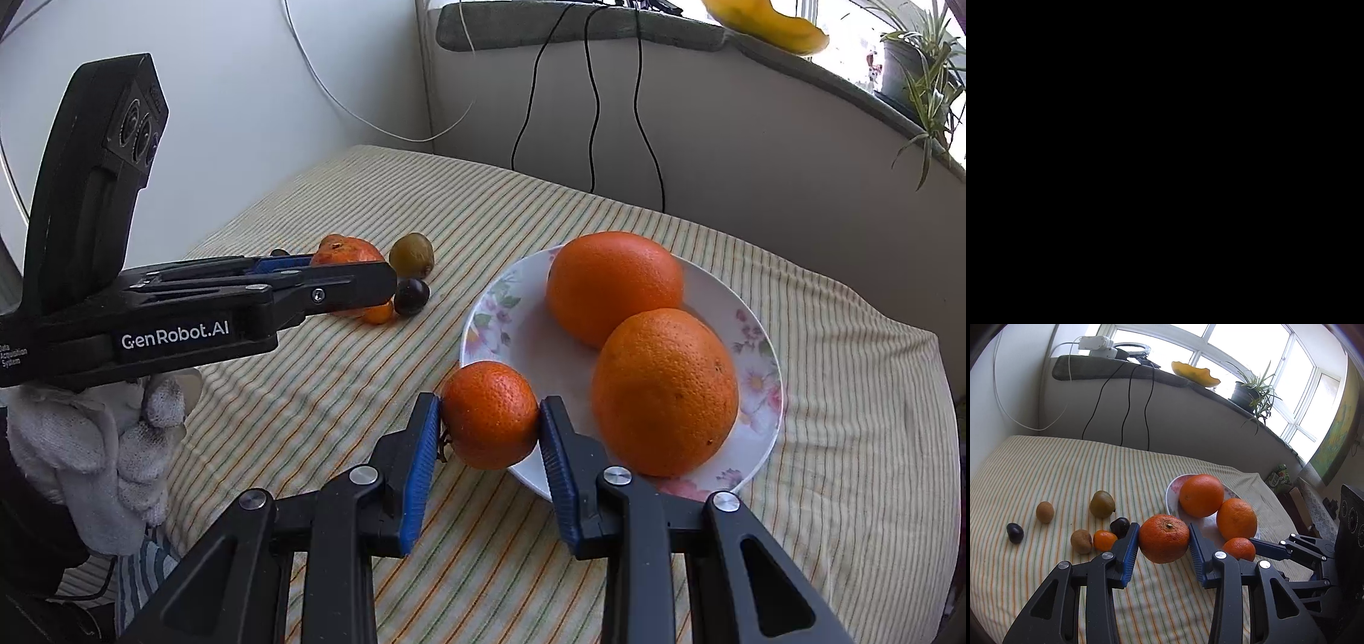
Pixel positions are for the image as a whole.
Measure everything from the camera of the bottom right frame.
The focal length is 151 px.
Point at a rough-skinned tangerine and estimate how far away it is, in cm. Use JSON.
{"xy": [1164, 541], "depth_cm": 9.4}
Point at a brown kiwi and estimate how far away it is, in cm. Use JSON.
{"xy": [1081, 541], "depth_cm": 13.1}
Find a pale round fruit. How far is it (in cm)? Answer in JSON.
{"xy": [1044, 511], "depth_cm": 13.6}
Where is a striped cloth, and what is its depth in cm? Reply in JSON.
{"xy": [1056, 471], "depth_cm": 20.3}
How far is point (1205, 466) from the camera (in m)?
0.385
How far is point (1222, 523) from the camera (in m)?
0.194
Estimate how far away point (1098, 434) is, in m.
0.427
